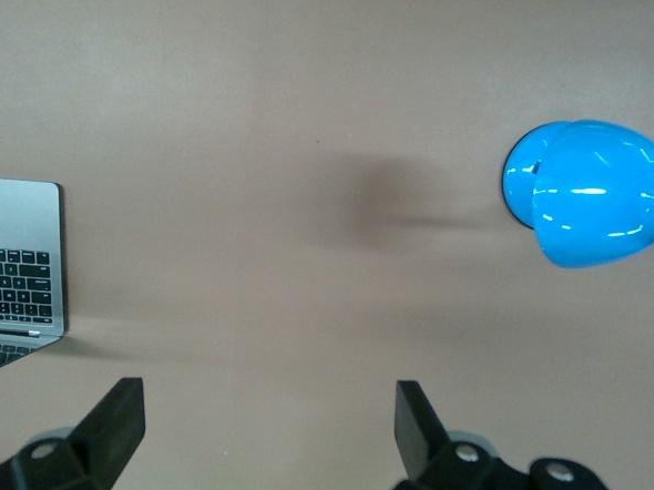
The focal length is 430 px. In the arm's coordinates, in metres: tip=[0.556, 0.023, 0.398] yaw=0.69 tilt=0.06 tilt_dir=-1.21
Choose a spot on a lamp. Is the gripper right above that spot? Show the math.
Lamp: at (581, 192)
Spot straight below the gripper: (296, 227)
Offset right in the picture ≈ 0.211 m
Offset up in the picture ≈ 0.061 m
Picture right, in the arm's axes = (cos(yaw), sin(yaw)) = (cos(0.69), sin(0.69)) = (0.771, 0.637)
Picture up, in the arm's axes = (-sin(yaw), cos(yaw)) = (-0.637, 0.771)
Move = offset right × picture right + offset up × picture up = 0.211 × (0.771, 0.637) + 0.061 × (-0.637, 0.771) = (0.124, 0.181) m
Goal = tip + move = (0.556, 0.023) + (0.124, 0.181) = (0.680, 0.204) m
Distance to move = √(0.124² + 0.181²) = 0.219 m
Lined up (within 0.02 m)? 0.219 ≥ 0.02, so no
